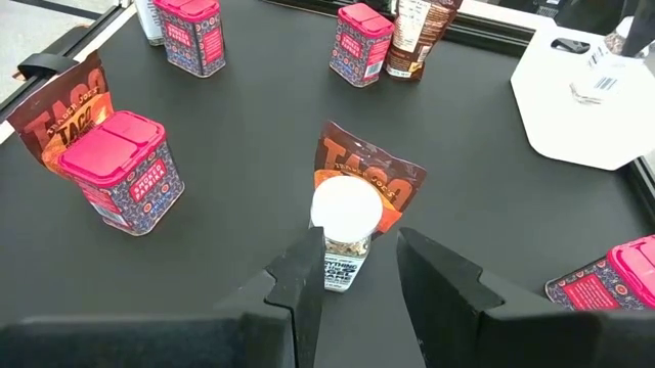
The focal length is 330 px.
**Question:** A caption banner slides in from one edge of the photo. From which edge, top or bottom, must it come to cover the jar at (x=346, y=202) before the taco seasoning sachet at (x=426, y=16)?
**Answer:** bottom

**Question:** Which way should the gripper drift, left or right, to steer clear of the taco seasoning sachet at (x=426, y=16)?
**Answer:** left

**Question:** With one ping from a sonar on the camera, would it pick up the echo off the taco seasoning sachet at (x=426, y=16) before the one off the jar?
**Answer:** no

